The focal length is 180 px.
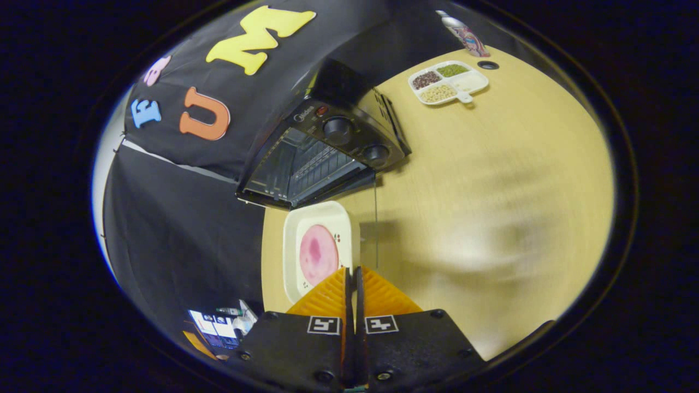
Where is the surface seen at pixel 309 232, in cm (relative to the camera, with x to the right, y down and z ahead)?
(-5.1, 4.6, 21.6)

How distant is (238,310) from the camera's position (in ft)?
2.718

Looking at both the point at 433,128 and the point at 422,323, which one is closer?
the point at 422,323

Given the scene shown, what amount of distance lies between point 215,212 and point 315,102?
3.591 feet

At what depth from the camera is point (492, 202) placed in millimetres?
172

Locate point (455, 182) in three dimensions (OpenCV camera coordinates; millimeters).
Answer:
(151, -30, 220)

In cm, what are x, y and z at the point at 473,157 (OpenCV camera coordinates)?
(17.9, -7.1, 20.3)

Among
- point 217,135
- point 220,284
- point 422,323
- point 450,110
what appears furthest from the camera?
point 220,284

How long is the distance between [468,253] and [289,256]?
0.244 meters

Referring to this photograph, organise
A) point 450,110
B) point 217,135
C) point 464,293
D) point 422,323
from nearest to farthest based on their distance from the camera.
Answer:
point 422,323 → point 464,293 → point 450,110 → point 217,135

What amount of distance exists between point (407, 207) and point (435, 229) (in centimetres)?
6.5

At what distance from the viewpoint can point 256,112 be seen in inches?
21.87

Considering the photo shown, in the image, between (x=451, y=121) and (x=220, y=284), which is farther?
(x=220, y=284)

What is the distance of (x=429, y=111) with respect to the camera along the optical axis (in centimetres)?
27.5

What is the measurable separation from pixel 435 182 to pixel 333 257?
191 mm

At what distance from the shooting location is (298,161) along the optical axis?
19.39 inches

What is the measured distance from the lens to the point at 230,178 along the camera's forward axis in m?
0.975

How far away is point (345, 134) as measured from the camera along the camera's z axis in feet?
0.640

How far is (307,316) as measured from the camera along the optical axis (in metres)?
0.067

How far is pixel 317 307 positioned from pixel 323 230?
0.119 meters

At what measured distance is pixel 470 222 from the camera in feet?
0.628

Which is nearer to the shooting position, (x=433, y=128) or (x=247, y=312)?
(x=433, y=128)

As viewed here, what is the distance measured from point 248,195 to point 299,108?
0.992 ft
